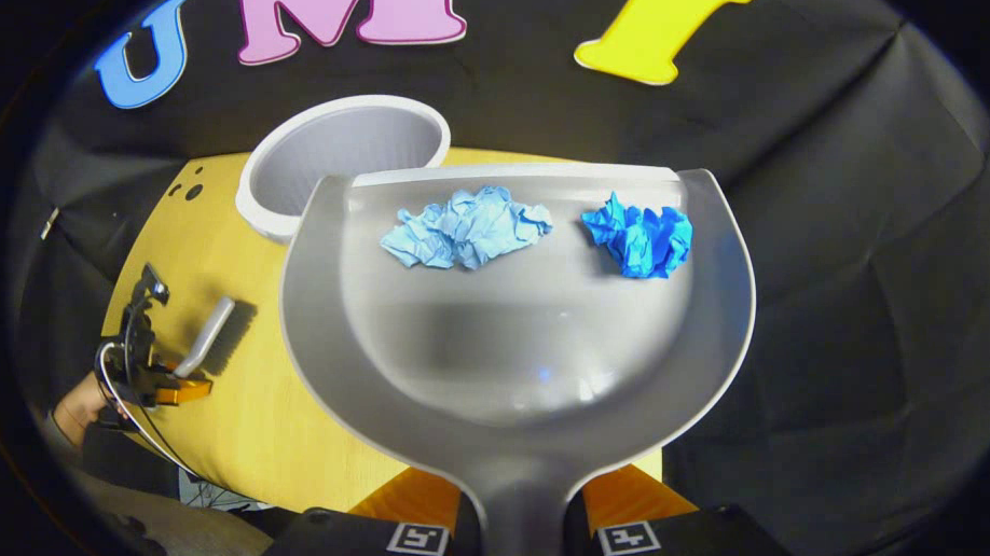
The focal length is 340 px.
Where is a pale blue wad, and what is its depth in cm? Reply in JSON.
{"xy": [465, 228], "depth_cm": 15.7}
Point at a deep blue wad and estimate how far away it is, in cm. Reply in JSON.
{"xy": [638, 238], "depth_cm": 14.7}
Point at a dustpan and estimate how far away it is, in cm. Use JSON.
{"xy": [514, 324], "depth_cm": 15.4}
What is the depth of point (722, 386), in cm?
10.8
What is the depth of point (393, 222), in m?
0.168
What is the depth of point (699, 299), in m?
0.145
